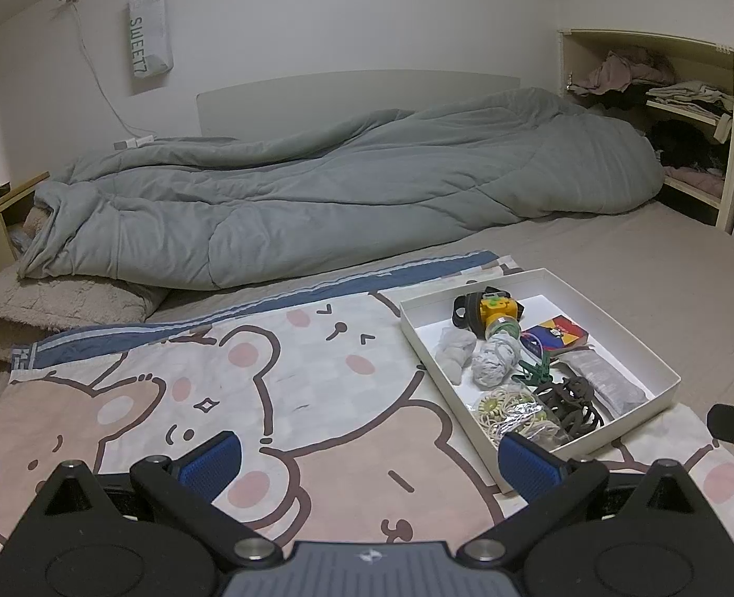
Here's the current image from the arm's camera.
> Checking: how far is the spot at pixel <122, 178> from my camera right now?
762mm
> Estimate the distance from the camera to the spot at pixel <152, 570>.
45mm
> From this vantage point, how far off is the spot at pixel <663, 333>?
521mm
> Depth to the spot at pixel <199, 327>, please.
579mm
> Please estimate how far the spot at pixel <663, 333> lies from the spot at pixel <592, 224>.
470mm
